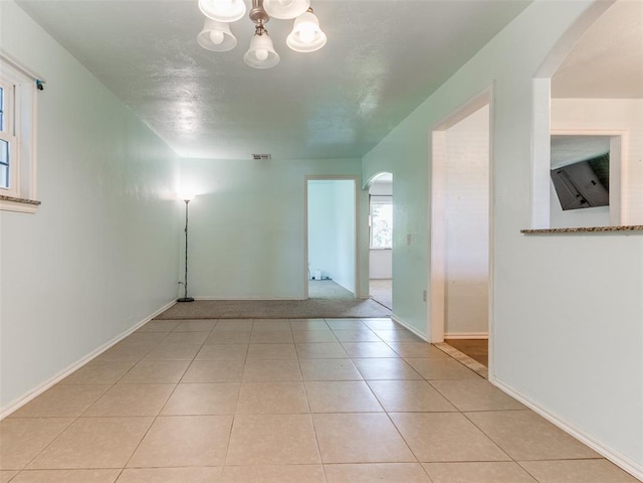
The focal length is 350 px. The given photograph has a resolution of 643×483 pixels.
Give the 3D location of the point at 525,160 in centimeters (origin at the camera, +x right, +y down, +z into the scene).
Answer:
(123, -49, 208)

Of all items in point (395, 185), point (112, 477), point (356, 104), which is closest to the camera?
point (112, 477)

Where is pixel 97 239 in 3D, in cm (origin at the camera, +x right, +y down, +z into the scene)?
(-189, -1, 293)

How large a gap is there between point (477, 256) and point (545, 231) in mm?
1661

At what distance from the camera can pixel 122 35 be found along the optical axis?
228 centimetres

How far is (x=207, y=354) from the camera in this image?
2.97m

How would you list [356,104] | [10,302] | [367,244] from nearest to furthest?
1. [10,302]
2. [356,104]
3. [367,244]

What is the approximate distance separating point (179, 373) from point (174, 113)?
268 centimetres

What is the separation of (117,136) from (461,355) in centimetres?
375

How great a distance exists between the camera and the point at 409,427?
1819 mm

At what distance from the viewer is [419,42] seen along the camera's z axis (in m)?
2.36

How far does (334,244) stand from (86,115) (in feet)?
19.8

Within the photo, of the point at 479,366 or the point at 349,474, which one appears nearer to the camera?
the point at 349,474

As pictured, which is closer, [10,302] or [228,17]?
[228,17]

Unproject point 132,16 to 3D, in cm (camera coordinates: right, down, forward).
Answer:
(-114, -135, 208)

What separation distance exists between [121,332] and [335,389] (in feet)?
7.69

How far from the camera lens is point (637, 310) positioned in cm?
144

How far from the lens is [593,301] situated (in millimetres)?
1637

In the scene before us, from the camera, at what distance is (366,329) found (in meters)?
3.87

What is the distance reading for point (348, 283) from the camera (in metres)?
7.06

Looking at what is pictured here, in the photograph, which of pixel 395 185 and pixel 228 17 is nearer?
pixel 228 17

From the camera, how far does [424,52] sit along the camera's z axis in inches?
98.0

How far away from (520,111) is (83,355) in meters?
3.54
